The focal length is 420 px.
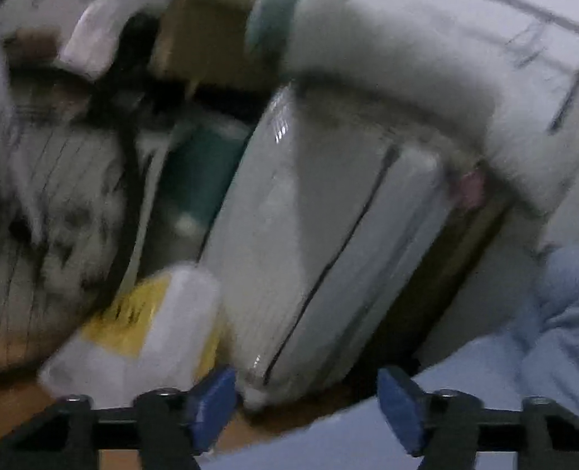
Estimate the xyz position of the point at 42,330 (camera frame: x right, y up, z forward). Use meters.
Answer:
(-0.625, -0.224, 0.894)

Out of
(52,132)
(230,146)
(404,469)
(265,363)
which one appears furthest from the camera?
(230,146)

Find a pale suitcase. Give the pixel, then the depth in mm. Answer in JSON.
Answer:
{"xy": [330, 241], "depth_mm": 780}

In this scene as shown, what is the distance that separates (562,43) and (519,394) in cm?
107.8

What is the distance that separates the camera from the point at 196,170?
1081 millimetres

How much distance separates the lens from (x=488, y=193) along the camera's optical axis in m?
0.937

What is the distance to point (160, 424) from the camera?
0.274 feet

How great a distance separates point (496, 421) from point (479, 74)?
88.7cm

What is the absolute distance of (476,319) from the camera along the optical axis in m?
1.151

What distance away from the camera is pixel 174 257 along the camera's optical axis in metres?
1.116

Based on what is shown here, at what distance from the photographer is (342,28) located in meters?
0.641

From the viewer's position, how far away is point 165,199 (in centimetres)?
112.7

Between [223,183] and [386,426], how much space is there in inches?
29.43

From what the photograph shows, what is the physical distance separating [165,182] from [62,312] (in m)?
0.448

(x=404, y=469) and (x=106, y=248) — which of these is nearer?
(x=404, y=469)

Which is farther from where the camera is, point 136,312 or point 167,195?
point 167,195

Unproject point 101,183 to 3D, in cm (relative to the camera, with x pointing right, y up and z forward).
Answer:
(-43.9, 12.8, 90.5)

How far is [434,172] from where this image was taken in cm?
79.6
